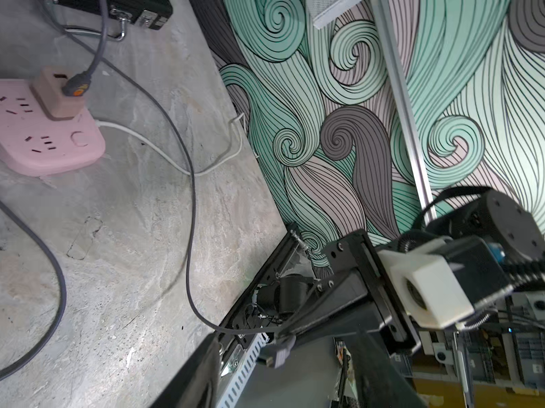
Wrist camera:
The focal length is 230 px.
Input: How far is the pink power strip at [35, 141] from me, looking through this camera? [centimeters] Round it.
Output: 28
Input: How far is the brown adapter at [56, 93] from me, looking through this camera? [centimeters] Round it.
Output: 27
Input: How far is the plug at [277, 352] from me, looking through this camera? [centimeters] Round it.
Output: 16
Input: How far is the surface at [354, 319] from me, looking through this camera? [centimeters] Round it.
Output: 17
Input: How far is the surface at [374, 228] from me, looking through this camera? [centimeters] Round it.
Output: 69
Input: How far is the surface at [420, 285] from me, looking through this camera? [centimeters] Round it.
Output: 12
